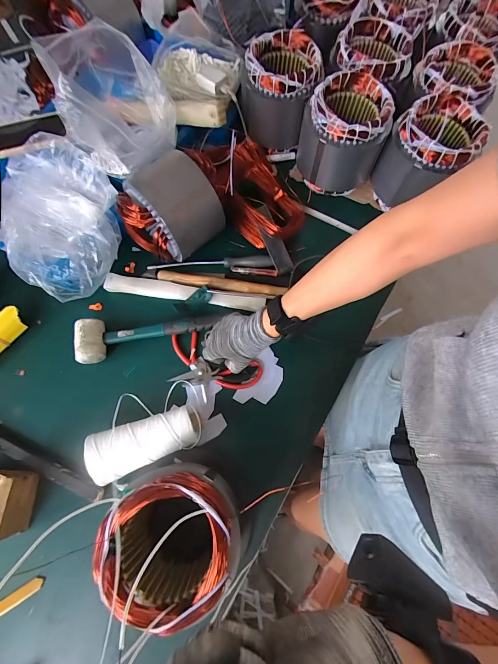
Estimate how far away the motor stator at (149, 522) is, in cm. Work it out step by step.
Endpoints: (169, 465), (168, 636)
Physical size ≈ 21.1 cm
Size in the image = √((169 - 168)² + (636 - 465)²) = 171 px
Focal length ≈ 320 px
Depth = focal length · physical size / size in the image = 320 · 21.1 / 171 = 39.5 cm
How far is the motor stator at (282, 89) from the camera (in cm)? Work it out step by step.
Endpoints: (282, 28), (282, 150)
Physical size ≈ 24.8 cm
Size in the image = 150 - 28 = 122 px
Depth = focal length · physical size / size in the image = 320 · 24.8 / 122 = 65.0 cm
